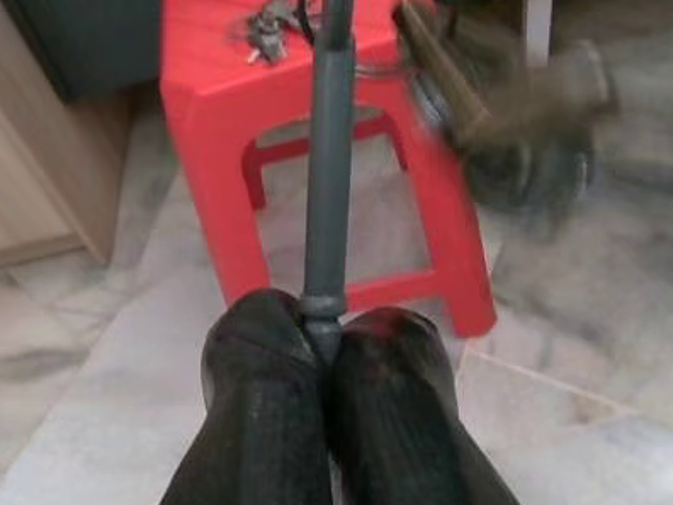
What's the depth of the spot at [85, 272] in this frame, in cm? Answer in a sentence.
In this image, the depth of the spot at [85, 272] is roughly 114.1 centimeters.

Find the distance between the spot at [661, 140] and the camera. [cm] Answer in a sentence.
The camera is separated from the spot at [661, 140] by 109.3 centimeters.

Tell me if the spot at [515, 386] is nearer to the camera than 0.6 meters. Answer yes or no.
No.

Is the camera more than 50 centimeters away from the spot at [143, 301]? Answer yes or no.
Yes.

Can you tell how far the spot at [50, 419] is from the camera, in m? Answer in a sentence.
Relative to the camera, the spot at [50, 419] sits at a depth of 0.958 meters.

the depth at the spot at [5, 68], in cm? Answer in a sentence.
The camera is separated from the spot at [5, 68] by 93.5 centimeters.

